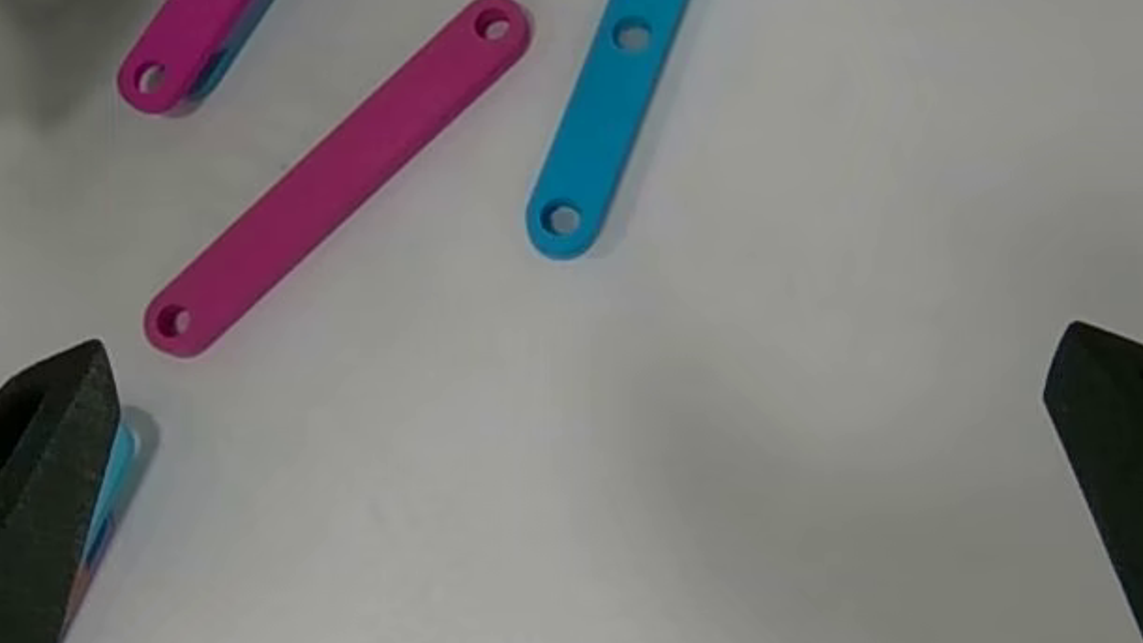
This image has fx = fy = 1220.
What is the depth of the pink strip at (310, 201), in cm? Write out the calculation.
True size ≈ 12.8 cm
Edge pixels: (156, 345), (520, 7)
Size in the image = √((520 − 156)² + (345 − 7)²) = 497 px
Distance = focal length × true size ÷ size in the image = 1220 × 12.8 ÷ 497 = 31.4 cm
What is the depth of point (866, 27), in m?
0.298
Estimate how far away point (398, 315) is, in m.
0.309
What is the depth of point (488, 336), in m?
0.303
